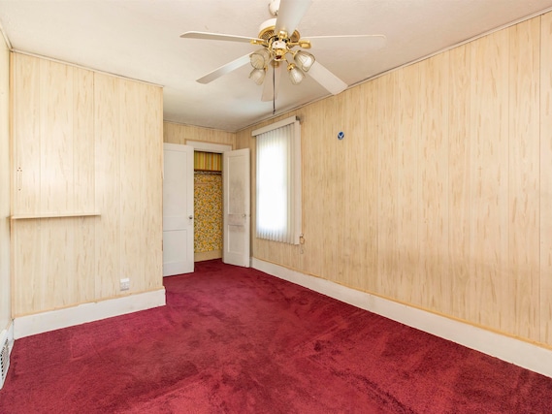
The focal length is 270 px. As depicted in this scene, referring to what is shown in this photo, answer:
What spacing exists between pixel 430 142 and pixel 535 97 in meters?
0.76

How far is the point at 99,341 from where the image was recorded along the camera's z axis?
2403mm

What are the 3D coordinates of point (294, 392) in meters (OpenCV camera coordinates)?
(0.12, 1.24, 1.80)

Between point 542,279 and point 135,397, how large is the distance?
3.00 m

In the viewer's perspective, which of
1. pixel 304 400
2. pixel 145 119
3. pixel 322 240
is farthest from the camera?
pixel 322 240

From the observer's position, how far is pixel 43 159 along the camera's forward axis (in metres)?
2.58

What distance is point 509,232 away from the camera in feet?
7.11

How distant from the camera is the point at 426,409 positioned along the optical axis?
1.66m

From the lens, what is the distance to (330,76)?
1.92 metres

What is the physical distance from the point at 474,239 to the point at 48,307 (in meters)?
4.04

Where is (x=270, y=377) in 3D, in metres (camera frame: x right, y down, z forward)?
(-0.04, 1.24, 1.94)

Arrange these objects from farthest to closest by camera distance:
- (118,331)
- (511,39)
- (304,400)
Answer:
(118,331)
(511,39)
(304,400)

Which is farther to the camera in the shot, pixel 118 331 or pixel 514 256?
pixel 118 331

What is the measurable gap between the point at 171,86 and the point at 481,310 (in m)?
3.97

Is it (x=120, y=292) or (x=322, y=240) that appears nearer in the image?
(x=120, y=292)

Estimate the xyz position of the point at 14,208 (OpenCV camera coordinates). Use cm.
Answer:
(-243, 2, 244)

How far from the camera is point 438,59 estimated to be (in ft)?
8.31

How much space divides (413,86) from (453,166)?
2.97 ft

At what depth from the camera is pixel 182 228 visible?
15.3 ft

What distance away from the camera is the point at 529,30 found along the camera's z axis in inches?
80.8

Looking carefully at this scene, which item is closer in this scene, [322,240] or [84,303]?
[84,303]

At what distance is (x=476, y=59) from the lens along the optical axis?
2304 millimetres

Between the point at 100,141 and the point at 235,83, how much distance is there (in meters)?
1.63
